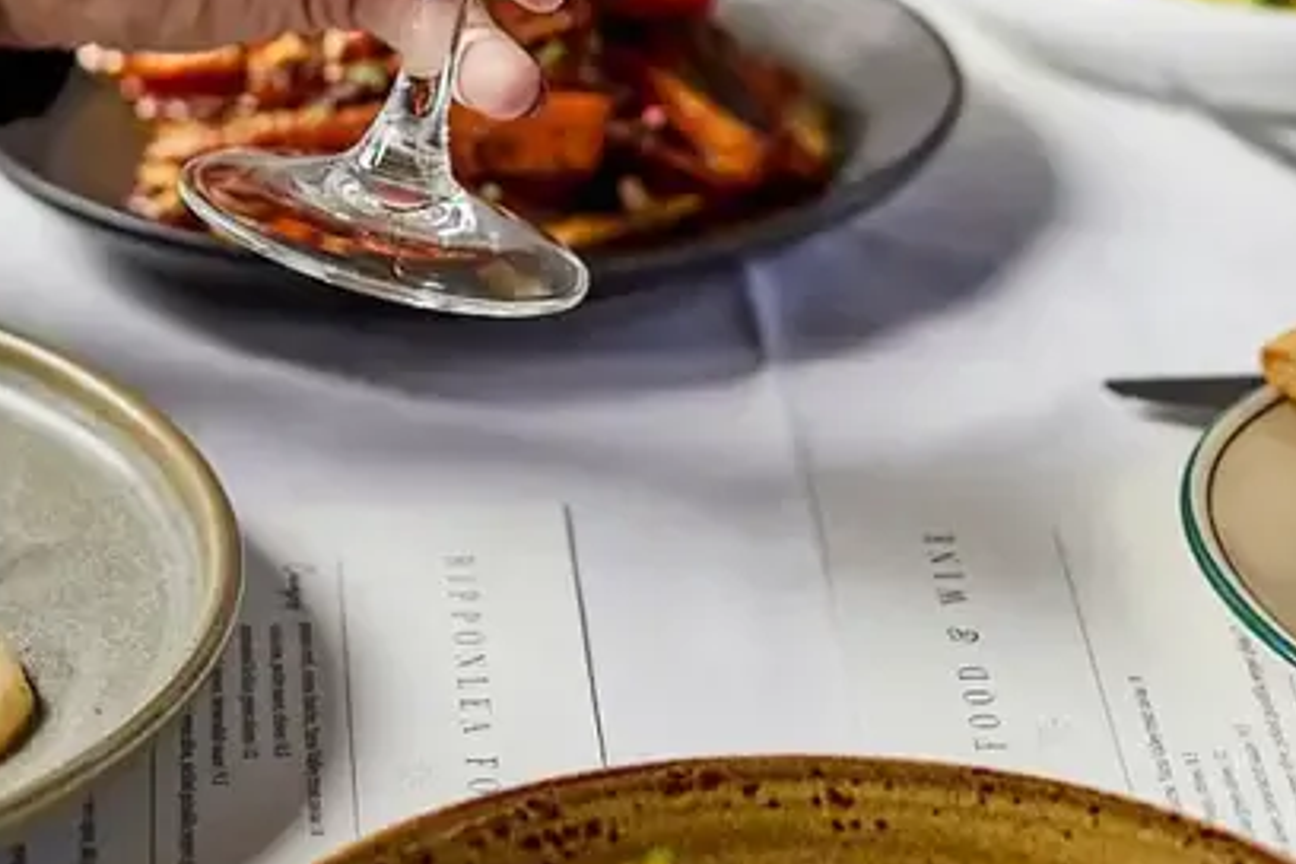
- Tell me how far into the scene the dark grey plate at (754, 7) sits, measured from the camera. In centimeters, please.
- I'd say 113.7 cm.
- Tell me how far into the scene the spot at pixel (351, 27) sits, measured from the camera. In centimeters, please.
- Maybe 105.6 cm.
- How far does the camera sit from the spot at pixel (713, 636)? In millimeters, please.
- Around 890 mm.
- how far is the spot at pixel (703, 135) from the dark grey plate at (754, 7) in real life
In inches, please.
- 3.7 in or so.
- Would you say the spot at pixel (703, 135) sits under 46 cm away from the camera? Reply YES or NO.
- NO
